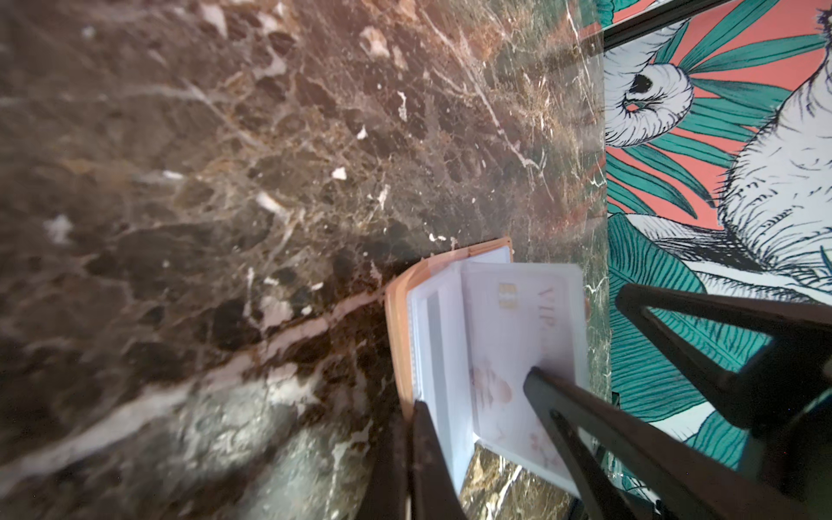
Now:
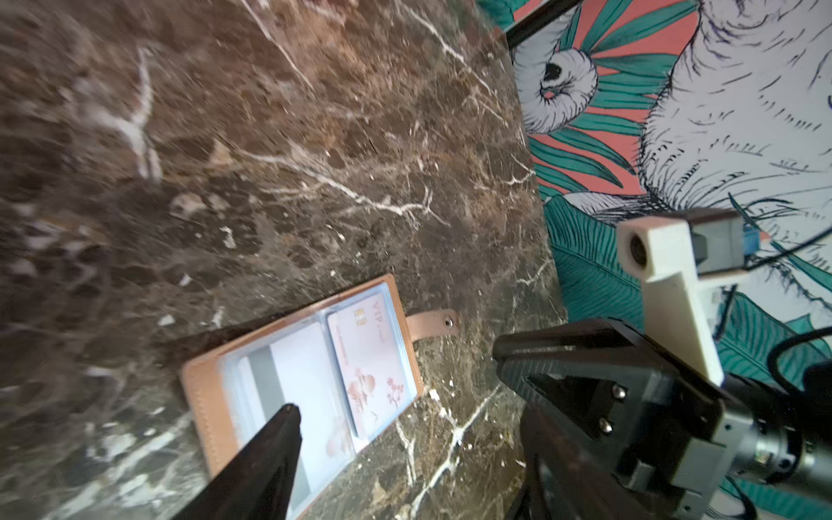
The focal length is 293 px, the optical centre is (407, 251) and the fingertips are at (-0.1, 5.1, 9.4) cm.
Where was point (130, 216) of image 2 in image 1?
[326, 22]
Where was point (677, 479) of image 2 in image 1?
out of view
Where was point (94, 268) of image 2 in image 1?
[283, 63]
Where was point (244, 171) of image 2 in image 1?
[423, 37]
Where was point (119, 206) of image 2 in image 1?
[318, 4]
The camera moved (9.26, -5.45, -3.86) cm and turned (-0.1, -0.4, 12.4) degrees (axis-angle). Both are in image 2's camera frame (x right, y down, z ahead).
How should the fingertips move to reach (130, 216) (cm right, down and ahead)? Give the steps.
In image 1: (326, 22)
Lens distortion: small
Corrected for the turn = (326, 22) rotated by (0.1, 0.4, -12.4) degrees = (281, 44)
Disparity in y = 44 - 216 = -172 px
Pixels from centre = 44 - 251 = -207 px
Depth = (focal length × move down - pixels from centre × move ahead) / disparity = (293 × (-5.45) - (-207) × (-3.86)) / (-172) = (-1596.85 - 799.02) / (-172) = -2395.87 / (-172) = 13.9 cm
Right of the camera = (x - centre x) × depth / focal length = (130 - 407) × 13.9 / 293 = -13.1 cm
Down from the camera = (y - centre y) × depth / focal length = (216 - 251) × 13.9 / 293 = -1.7 cm
From the fingertips = (right, down, depth) - fingertips = (-13.1, -1.7, 13.9) - (-0.1, 5.1, 9.4) = (-13.0, -6.8, 4.5) cm
Is that point where the fingertips would close? no
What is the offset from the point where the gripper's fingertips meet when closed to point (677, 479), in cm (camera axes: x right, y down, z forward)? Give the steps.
In image 1: out of view, so can't triangulate
Depth by eye ≈ 14.5 cm
Right of the camera ≈ 13.4 cm
Down from the camera ≈ 10.6 cm
From the fingertips = (right, down, depth) - fingertips = (13.4, 10.6, 14.5) - (-0.1, 5.1, 9.4) = (13.5, 5.5, 5.1) cm
Is that point where the fingertips would close? no
